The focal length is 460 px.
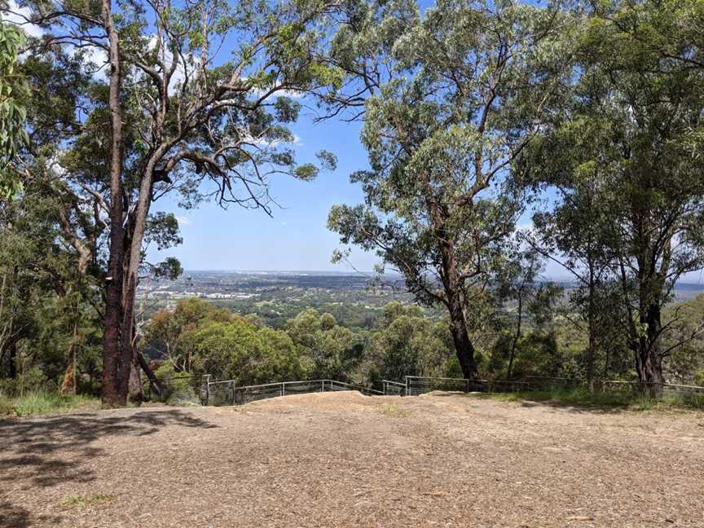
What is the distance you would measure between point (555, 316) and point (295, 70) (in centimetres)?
1112

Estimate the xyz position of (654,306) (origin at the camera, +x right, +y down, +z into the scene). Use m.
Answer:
(7.11, 1.01, 10.84)

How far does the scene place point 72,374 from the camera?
13398 millimetres

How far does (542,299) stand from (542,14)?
800 cm

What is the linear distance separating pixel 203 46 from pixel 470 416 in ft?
35.8

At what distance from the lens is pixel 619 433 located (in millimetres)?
6359

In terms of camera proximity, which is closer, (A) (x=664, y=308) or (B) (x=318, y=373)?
(A) (x=664, y=308)

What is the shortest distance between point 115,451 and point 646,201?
999 centimetres

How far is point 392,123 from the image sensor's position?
12.3 m

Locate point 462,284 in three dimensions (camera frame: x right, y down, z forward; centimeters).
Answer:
(308, 58, 1287)

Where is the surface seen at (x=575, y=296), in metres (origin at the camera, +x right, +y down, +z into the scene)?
(5.84, 0.84, 12.05)

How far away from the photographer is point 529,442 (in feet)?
19.3

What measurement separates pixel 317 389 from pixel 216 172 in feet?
26.2

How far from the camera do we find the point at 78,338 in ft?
43.5

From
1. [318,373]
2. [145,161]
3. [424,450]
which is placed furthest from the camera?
[318,373]

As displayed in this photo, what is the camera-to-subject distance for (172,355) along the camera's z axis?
36.9m

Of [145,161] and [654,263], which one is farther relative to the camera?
[145,161]

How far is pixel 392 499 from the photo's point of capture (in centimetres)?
377

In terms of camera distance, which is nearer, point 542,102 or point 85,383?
point 542,102

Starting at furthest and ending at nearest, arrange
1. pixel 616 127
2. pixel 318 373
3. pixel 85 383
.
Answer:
pixel 318 373, pixel 85 383, pixel 616 127

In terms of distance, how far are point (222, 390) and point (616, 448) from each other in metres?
10.2

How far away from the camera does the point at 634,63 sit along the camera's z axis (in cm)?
873

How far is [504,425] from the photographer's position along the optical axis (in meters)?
7.03
